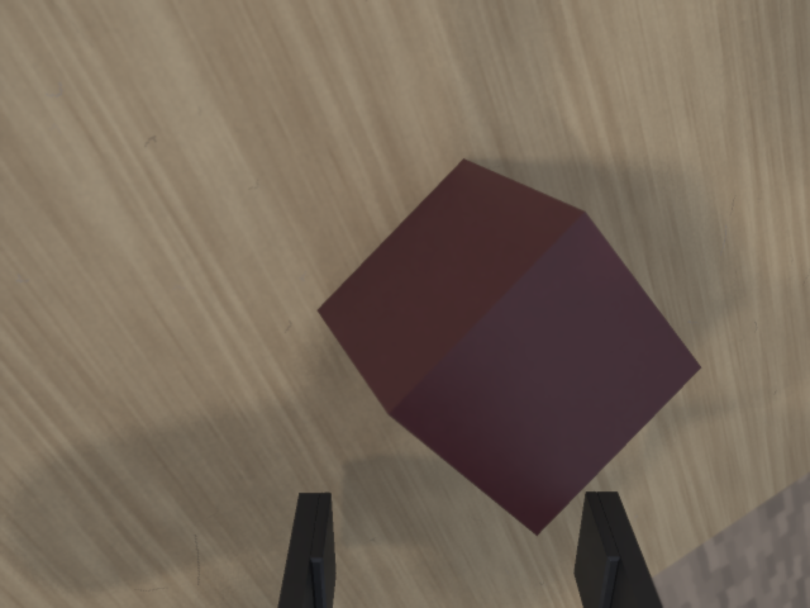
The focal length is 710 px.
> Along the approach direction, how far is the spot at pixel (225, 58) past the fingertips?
1.1 cm more.
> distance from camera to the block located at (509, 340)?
That's 9.7 cm.
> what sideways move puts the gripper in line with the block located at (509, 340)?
Approximately 0.4 cm right.
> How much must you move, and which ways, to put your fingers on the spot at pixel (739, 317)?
6.8 cm right, 2.1 cm up and 4.6 cm forward, gripper frame.
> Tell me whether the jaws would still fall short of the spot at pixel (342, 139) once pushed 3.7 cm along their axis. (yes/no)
no
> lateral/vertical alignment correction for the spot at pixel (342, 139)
I'd say 2.0 cm left and 7.0 cm up.
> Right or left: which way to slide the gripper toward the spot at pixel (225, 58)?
Left, as far as I can tell.
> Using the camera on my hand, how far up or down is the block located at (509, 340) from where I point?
I'd say 5.1 cm up.
